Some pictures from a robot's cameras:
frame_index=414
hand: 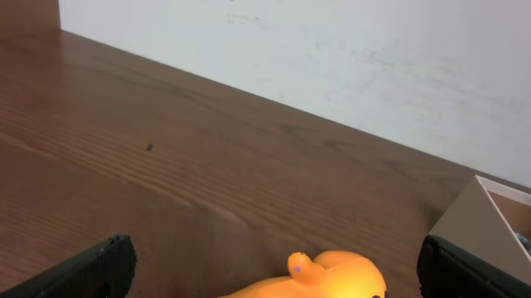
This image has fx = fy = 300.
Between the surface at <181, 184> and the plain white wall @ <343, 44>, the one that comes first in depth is the surface at <181, 184>.
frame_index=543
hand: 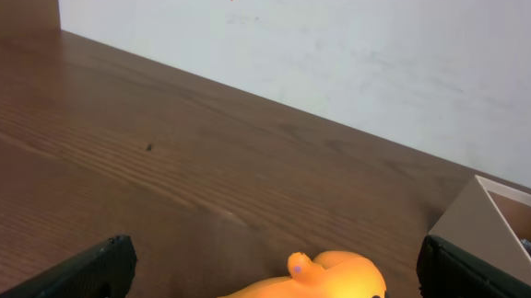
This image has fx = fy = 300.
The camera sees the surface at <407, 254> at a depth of 35.2 cm.
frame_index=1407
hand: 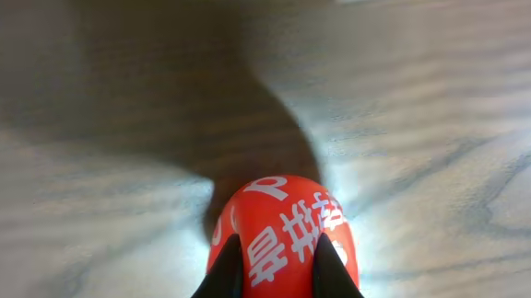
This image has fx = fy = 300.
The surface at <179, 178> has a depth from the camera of 11.5 cm.
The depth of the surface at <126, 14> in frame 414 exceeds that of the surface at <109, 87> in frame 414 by 10.2 cm.
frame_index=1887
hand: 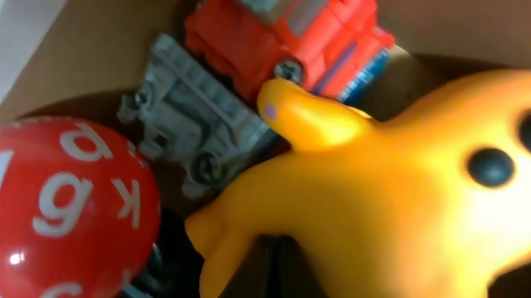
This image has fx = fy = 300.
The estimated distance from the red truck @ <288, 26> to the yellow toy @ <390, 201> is 5.6 cm.
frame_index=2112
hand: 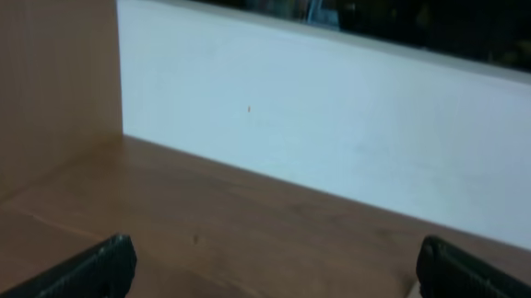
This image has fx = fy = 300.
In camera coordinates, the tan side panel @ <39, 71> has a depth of 57.0 cm.
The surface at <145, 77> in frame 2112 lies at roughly 75.8 cm from the camera.
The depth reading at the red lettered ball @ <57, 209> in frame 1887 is 8.4 cm.
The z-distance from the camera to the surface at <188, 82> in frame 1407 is 10.2 cm.
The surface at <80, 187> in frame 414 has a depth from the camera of 30.8 cm.
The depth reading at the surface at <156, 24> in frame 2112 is 69.1 cm.
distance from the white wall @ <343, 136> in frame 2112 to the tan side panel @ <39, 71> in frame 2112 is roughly 63.2 cm
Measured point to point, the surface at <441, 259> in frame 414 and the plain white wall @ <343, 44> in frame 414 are 51.1 cm apart.
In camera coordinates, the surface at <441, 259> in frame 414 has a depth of 8.4 cm.
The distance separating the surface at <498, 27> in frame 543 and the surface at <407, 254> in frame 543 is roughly 40.4 cm.
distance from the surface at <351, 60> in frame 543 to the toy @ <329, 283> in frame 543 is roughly 44.1 cm
